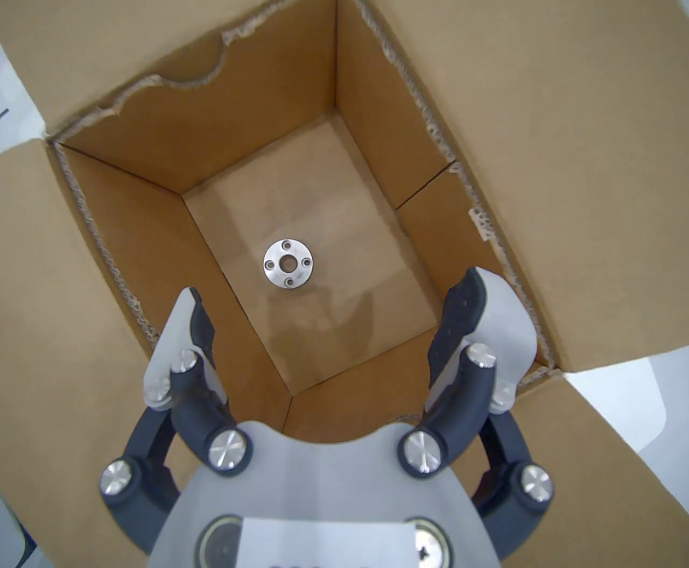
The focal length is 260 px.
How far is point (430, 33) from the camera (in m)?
0.136
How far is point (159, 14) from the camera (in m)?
0.146
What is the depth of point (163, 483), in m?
0.068
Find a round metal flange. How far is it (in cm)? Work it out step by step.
Position in the image: (288, 261)
Endpoints: (263, 264), (313, 264)
Span in the image = 313 - 263 = 50 px
Physical span ≈ 5.7 cm
Distance from the camera = focal length · physical span / span in the image = 260 · 5.7 / 50 = 29.6 cm
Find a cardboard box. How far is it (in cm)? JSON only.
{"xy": [424, 141], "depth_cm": 16.9}
